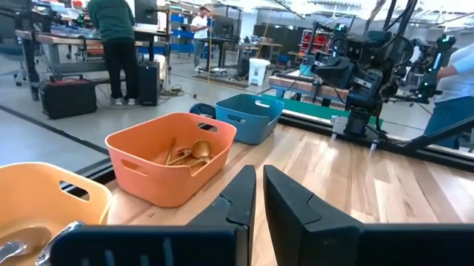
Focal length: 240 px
**Question:** Distance from the jaw tips to the spoon seen at column 30, row 237 along the approach axis? [cm]
**Answer:** Looks like 11.2 centimeters.

**Question:** How do I reposition the tool tip sideways and up or down so it's aimed at the spoon seen at column 30, row 237? [cm]
**Answer:** 24.2 centimeters left and 14.3 centimeters down to line up with the spoon seen at column 30, row 237.

